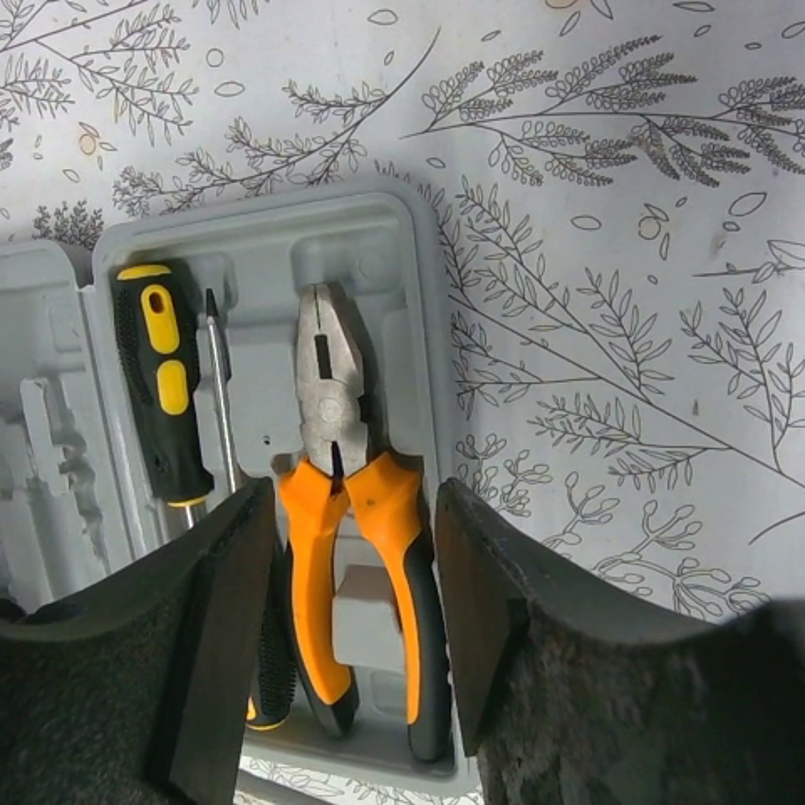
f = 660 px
How far does the TCP still need to travel forward to reach the level of the grey tool case located at (x=20, y=482)?
7.1cm from the fingertips.

What is the current distance between the fingertips and the pliers located at (x=337, y=478)?
My estimate: 5.8cm.

How far is the grey tool case located at (x=20, y=482) displaced sideways from the gripper fingers?
For the grey tool case located at (x=20, y=482): 14.0cm to the left.

